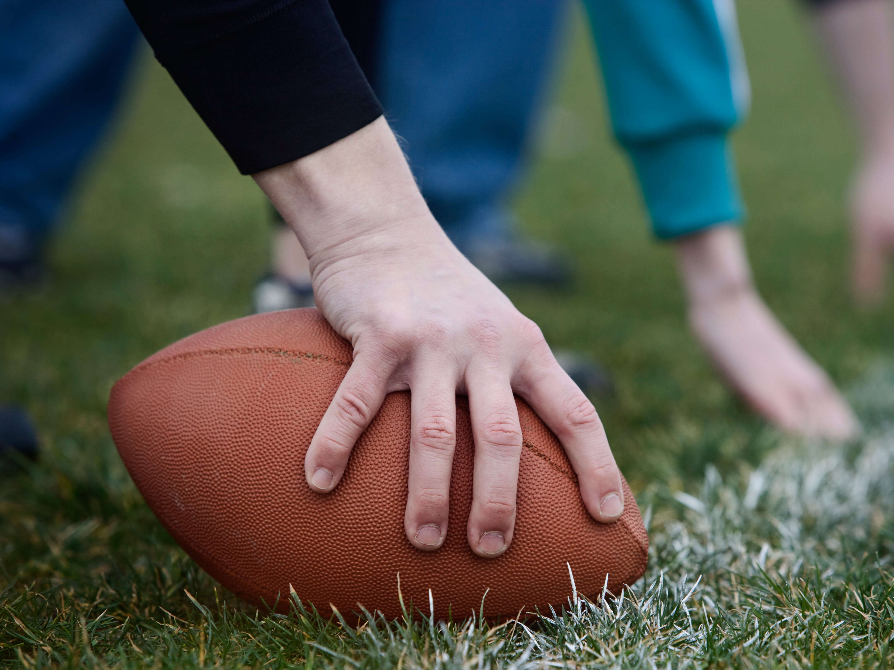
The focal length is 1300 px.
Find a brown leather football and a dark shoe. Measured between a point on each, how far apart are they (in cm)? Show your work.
Brown leather football: pixel (354, 532), depth ~ 63.8 cm
Dark shoe: pixel (520, 262), depth ~ 155.8 cm
Offset across the image ~ 22.7 cm
Depth offset = 155.8 - 63.8 = 92.0 cm
Distance = sqrt(offset across the image**2 + depth offset**2) = sqrt(22.7**2 + 92.0**2) = 94.8 cm
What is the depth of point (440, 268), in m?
0.640
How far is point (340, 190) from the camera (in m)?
0.641
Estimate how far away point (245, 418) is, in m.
0.658
